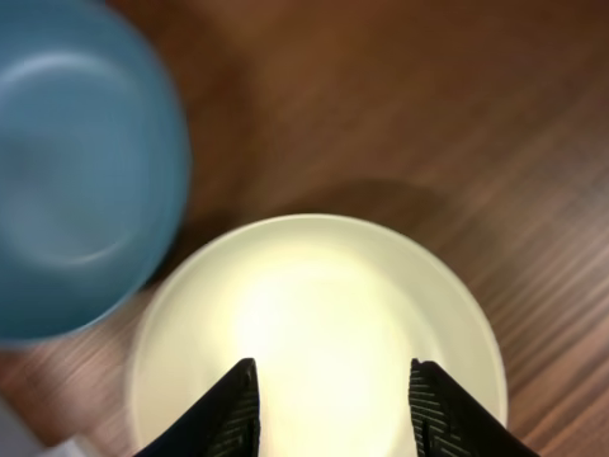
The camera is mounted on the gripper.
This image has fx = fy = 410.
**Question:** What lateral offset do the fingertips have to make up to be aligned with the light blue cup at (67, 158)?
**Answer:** left: 0.185m

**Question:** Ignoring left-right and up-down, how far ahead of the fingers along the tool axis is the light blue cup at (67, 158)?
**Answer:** about 0.192m

